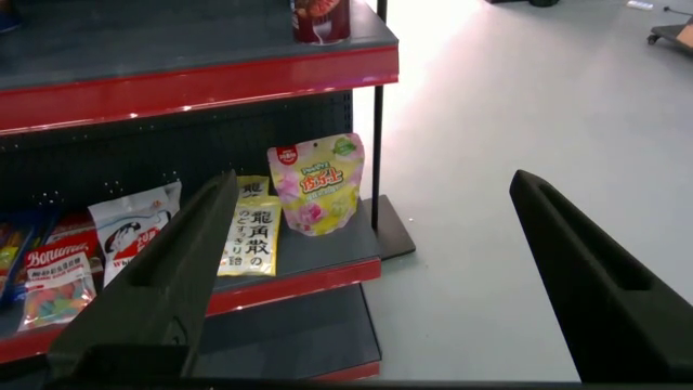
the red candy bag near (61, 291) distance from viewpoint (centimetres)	63.2
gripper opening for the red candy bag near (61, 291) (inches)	4.4
